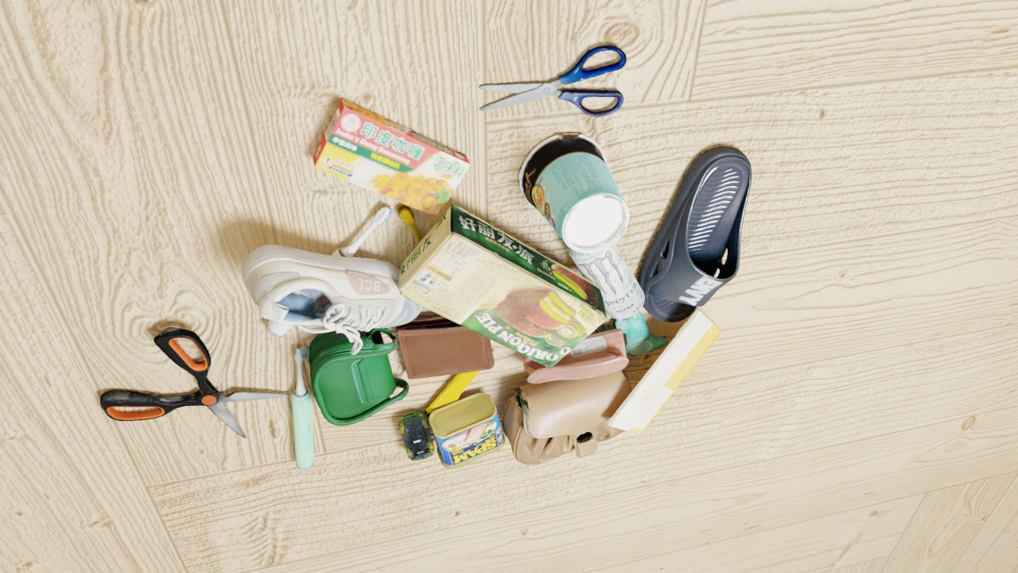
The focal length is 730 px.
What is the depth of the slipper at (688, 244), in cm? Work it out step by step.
Opposite edges: (744, 154), (660, 320)
Real size parallel to the image plane ≈ 24.7 cm
Size in the image = √((744 − 660)² + (320 − 154)²) = 186 px
Distance from the camera = focal length × real size / size in the image = 730 × 24.7 / 186 = 96.9 cm
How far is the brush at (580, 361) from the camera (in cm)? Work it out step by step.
Opposite edges: (525, 370), (625, 345)
Real size parallel to the image plane ≈ 14.5 cm
Size in the image = √((625 − 525)² + (370 − 345)²) = 103 px
Distance from the camera = focal length × real size / size in the image = 730 × 14.5 / 103 = 102.8 cm
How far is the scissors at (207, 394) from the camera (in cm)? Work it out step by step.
Opposite edges: (101, 403), (288, 394)
Real size parallel to the image plane ≈ 24.1 cm
Size in the image = √((288 − 101)² + (403 − 394)²) = 187 px
Distance from the camera = focal length × real size / size in the image = 730 × 24.1 / 187 = 94.1 cm
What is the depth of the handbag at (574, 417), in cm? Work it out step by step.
Opposite edges: (504, 414), (626, 397)
Real size parallel to the image plane ≈ 18.4 cm
Size in the image = √((626 − 504)² + (414 − 397)²) = 123 px
Distance from the camera = focal length × real size / size in the image = 730 × 18.4 / 123 = 109.2 cm
